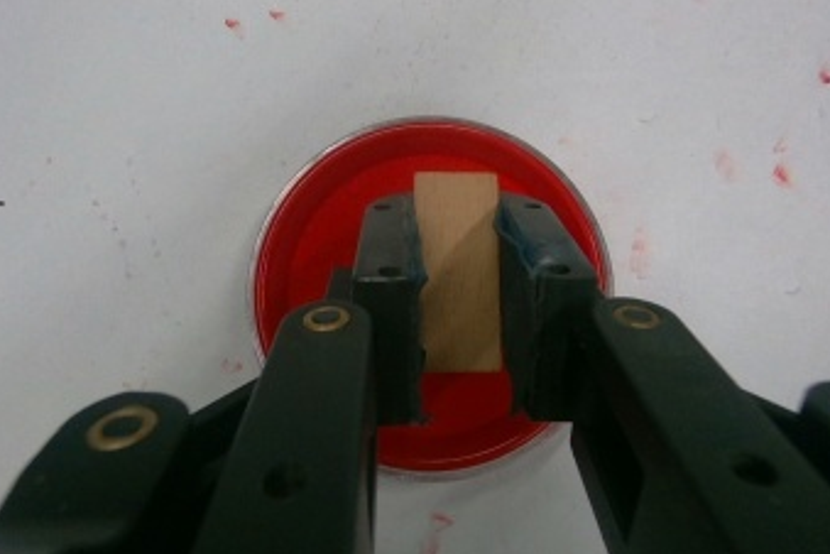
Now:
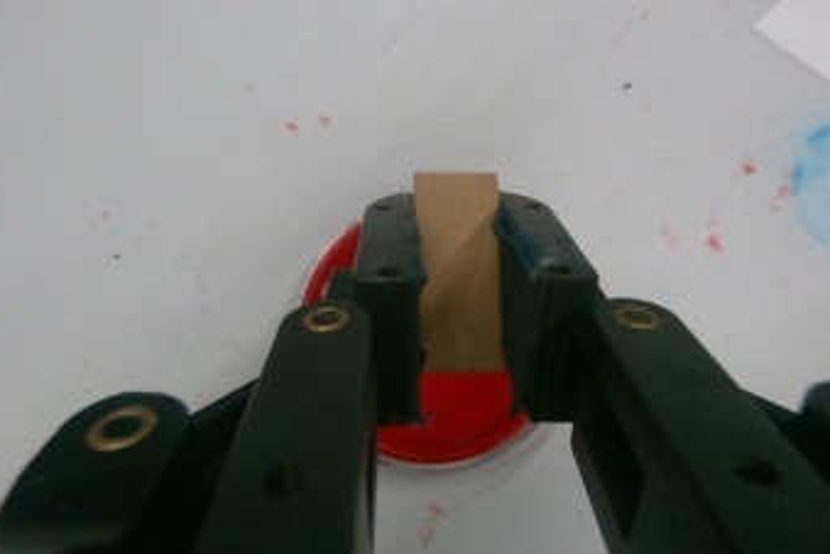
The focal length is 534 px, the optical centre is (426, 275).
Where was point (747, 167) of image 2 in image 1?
[826, 76]
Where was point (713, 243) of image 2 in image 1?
[781, 175]
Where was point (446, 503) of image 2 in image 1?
[453, 510]
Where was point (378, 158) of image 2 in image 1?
[350, 65]
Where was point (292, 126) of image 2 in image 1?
[232, 22]
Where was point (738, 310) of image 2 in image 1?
[809, 259]
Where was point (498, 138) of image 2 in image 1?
[507, 38]
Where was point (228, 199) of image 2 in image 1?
[151, 124]
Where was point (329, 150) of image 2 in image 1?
[284, 56]
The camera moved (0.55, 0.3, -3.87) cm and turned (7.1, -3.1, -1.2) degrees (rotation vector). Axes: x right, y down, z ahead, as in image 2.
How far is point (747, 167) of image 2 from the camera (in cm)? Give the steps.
In image 1: (826, 76)
Lens distortion: small
Corrected for the turn = (826, 76) rotated by (-7.1, 3.1, 1.2) degrees = (860, 150)
Shift in x = 860 - 747 = 113 px
Pixels from centre = 860 - 426 = 434 px
Depth = (focal length * move right - pixels from centre * move ahead) / shift = (534 * 0.55 - 434 * (-3.87)) / 113 = (293.7 - (-1679.58)) / 113 = 1973.28 / 113 = 17.5 cm
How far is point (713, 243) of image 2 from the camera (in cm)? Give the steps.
In image 1: (781, 175)
Lens distortion: small
Corrected for the turn = (781, 175) rotated by (-7.1, 3.1, 1.2) degrees = (820, 248)
Shift in x = 820 - 713 = 107 px
Pixels from centre = 820 - 426 = 394 px
Depth = (focal length * move right - pixels from centre * move ahead) / shift = (534 * 0.55 - 394 * (-3.87)) / 107 = (293.7 - (-1524.78)) / 107 = 1818.48 / 107 = 17.0 cm
